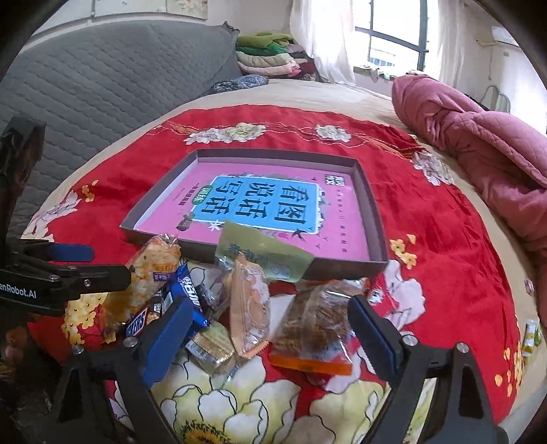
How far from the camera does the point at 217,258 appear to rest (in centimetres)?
18.3

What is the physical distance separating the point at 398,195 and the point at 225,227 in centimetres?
27.0

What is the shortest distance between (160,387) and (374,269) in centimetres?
21.1

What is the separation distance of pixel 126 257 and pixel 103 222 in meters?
0.10

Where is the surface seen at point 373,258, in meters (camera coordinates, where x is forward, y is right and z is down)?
(0.197, 0.105, 0.020)

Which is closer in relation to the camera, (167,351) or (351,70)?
(167,351)

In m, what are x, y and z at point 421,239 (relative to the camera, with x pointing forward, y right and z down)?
(0.240, 0.211, 0.001)

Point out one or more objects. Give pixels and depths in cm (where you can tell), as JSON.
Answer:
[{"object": "box", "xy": [375, 218], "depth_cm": 22.2}, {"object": "orange-edged packet", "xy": [248, 307], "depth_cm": 14.1}, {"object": "green packet", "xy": [259, 252], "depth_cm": 17.7}, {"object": "pink quilt", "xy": [479, 143]}, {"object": "grey quilted headboard", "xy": [102, 78]}, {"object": "small packet", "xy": [531, 336]}]

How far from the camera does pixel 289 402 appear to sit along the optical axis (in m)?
0.12

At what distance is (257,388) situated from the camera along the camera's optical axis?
0.13 m

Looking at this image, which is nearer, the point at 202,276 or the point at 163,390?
the point at 163,390

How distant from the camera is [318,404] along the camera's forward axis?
0.375 feet

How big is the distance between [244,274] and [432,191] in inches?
15.71

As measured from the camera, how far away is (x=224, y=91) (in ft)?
3.28

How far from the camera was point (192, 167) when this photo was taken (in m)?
0.35

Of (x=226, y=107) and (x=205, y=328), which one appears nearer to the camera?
(x=205, y=328)

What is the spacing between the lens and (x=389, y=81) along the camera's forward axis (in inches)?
70.70

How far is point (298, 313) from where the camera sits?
0.15m
